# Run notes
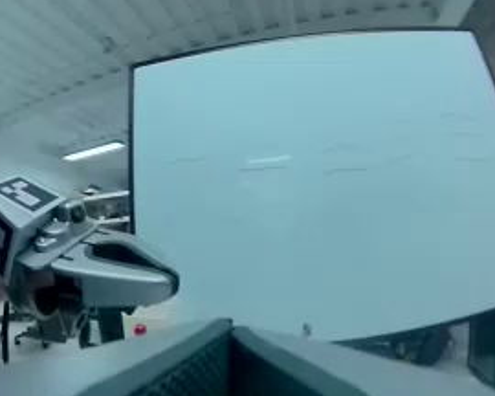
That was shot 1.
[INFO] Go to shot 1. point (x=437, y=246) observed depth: 63.8cm
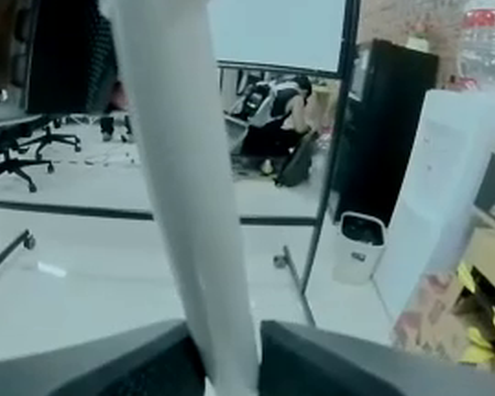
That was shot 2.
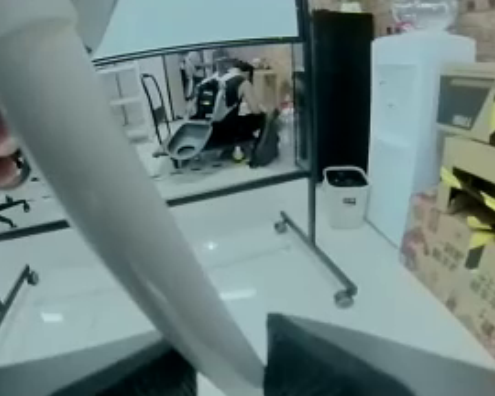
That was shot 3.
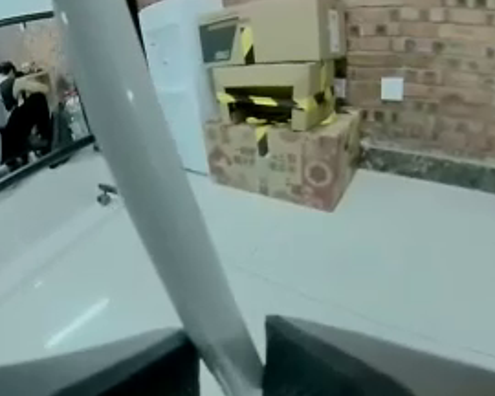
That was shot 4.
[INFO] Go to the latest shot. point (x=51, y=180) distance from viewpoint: 153.1cm
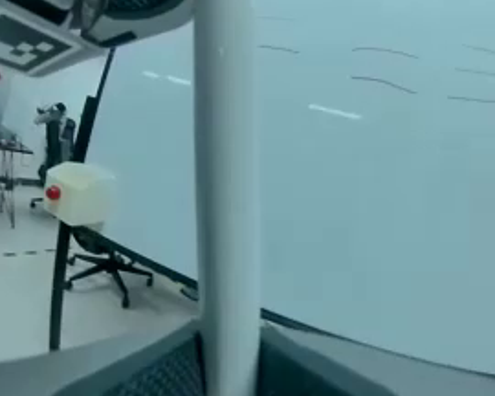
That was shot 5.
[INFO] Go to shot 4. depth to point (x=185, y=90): 117.1cm
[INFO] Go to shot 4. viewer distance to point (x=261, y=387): 10.4cm
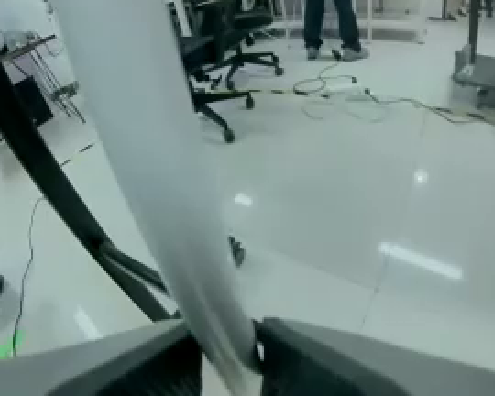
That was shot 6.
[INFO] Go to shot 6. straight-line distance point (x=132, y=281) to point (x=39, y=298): 68.1cm
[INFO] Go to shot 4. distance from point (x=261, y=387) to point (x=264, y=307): 67.7cm
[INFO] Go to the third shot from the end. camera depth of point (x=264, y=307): 74.1cm
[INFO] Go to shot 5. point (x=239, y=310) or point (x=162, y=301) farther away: point (x=162, y=301)
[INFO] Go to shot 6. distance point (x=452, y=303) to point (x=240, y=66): 217.5cm
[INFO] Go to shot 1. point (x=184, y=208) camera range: 77.2cm
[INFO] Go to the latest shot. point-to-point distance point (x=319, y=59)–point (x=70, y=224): 216.3cm
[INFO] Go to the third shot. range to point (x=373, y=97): 107.7cm
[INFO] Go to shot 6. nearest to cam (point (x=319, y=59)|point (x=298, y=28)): point (x=319, y=59)
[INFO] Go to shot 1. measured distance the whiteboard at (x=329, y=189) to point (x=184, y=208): 40.3cm
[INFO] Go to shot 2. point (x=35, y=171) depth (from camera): 188.8cm
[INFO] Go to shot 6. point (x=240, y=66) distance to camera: 217.2cm
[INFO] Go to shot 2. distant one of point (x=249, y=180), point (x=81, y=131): point (x=81, y=131)
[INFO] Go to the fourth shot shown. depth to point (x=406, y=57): 96.5cm
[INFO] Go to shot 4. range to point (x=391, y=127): 115.0cm
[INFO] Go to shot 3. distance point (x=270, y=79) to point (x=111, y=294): 260.6cm
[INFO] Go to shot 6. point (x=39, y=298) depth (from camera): 80.2cm
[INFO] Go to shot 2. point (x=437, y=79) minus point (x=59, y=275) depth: 21.0cm
